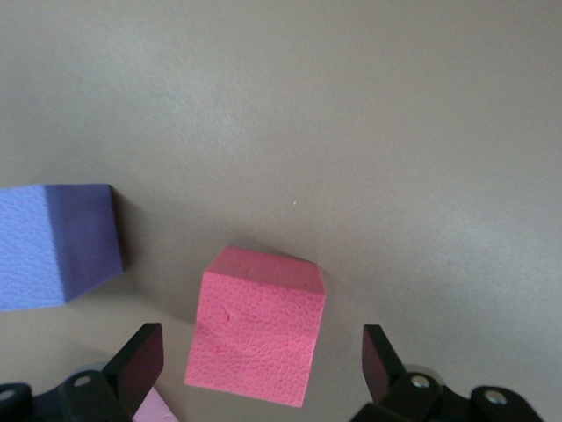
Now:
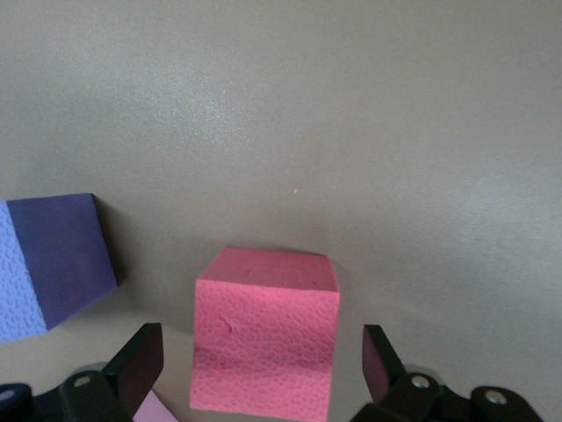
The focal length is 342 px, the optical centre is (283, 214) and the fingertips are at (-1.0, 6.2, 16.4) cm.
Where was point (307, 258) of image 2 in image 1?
[299, 264]
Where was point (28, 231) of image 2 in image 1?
[57, 214]
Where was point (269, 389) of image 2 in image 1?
[256, 373]
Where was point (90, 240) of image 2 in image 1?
[105, 227]
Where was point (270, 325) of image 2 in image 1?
[263, 317]
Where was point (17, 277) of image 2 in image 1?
[44, 253]
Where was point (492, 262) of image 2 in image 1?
[459, 284]
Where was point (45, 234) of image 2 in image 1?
[70, 217]
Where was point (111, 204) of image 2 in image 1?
[126, 196]
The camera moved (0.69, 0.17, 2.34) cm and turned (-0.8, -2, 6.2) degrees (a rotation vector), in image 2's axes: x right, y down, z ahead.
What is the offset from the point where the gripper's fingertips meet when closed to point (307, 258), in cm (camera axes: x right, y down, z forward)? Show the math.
In image 1: (299, 264)
Lens distortion: small
Corrected for the turn = (299, 264) rotated by (0.8, 2, -6.2) degrees = (316, 257)
Disparity in x = 316 - 307 = 9 px, too small to triangulate
Depth by eye ≈ 18.6 cm
Right of the camera = (x - centre x) * depth / focal length = (307 - 283) * 18.6 / 342 = 1.3 cm
Down from the camera = (y - centre y) * depth / focal length = (258 - 214) * 18.6 / 342 = 2.4 cm
Offset = (right, down, depth) - fingertips = (1.3, 2.4, 18.6) - (-1.0, 6.2, 16.4) = (2.3, -3.8, 2.2) cm
If I closed now, would that point be between the fingertips? no
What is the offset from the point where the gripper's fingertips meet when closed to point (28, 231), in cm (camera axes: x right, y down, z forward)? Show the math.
In image 1: (57, 214)
Lens distortion: small
Corrected for the turn = (57, 214) rotated by (0.8, 2, -6.2) degrees = (75, 233)
Disparity in x = 75 - 28 = 47 px
Pixels from centre = 75 - 283 = -208 px
Depth = (focal length * move right - pixels from centre * move ahead) / disparity = (342 * 0.69 - (-208) * 2.34) / 47 = (235.98 - (-486.72)) / 47 = 722.7 / 47 = 15.4 cm
Right of the camera ≈ -11.7 cm
Down from the camera ≈ 0.8 cm
Offset = (right, down, depth) - fingertips = (-11.7, 0.8, 15.4) - (-1.0, 6.2, 16.4) = (-10.7, -5.4, -1.0) cm
If I closed now, would that point be between the fingertips? no
